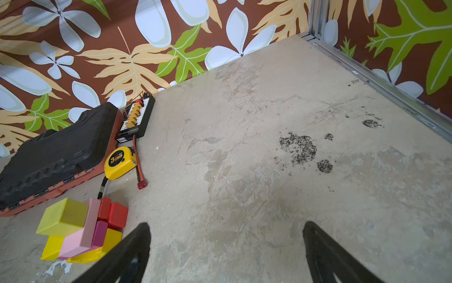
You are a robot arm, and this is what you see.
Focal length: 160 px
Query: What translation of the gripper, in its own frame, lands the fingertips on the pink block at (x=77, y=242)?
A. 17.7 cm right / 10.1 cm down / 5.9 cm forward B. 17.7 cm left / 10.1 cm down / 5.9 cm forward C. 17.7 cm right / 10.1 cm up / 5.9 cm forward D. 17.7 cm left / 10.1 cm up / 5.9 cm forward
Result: B
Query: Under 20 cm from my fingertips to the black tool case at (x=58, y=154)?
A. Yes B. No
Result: B
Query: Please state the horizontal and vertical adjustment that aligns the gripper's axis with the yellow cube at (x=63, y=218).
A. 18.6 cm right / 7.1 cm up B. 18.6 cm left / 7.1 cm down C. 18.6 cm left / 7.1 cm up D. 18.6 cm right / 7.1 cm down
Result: B
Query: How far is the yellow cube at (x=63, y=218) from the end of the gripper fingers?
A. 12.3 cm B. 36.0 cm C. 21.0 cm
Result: C
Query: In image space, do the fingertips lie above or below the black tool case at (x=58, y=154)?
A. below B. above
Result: A
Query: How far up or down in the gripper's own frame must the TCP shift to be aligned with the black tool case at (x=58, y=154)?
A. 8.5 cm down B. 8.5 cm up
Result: A
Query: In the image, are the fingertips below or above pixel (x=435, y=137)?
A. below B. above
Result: A
